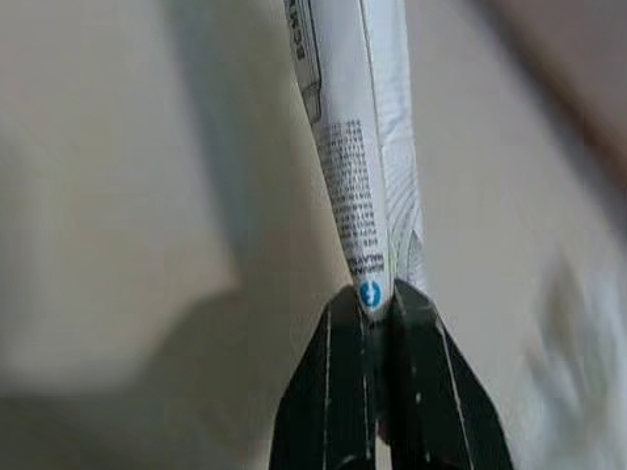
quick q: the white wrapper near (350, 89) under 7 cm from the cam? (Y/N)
N.

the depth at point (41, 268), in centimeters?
9.3 cm.

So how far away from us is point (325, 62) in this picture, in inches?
4.0 in.

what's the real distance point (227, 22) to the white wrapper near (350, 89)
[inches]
2.2 in.

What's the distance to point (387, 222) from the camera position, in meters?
0.098 m.

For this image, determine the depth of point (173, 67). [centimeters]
12.3 cm.

